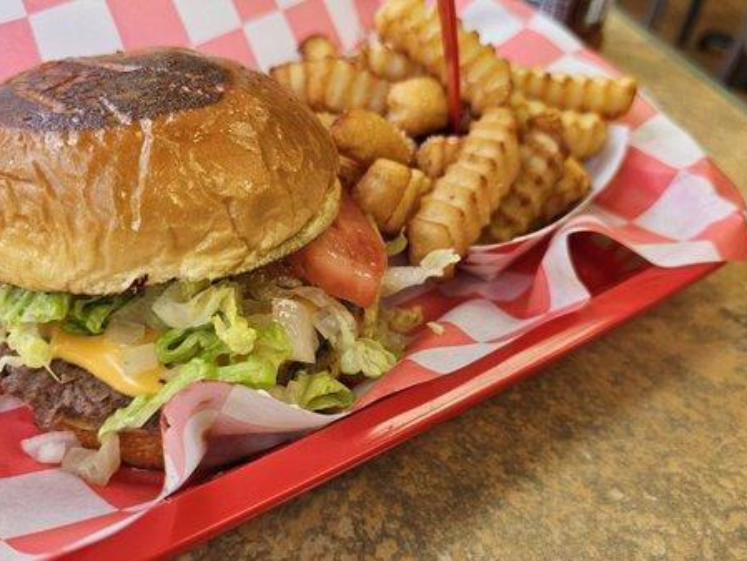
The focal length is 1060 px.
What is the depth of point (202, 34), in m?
0.40
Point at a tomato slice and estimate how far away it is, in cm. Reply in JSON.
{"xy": [345, 257], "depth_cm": 29.9}
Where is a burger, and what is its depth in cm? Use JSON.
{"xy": [153, 248], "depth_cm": 27.0}
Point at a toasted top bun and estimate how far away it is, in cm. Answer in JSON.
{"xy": [128, 172], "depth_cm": 26.9}
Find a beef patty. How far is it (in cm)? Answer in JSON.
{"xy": [47, 383], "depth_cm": 28.6}
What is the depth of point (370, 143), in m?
0.34
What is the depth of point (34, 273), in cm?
26.9
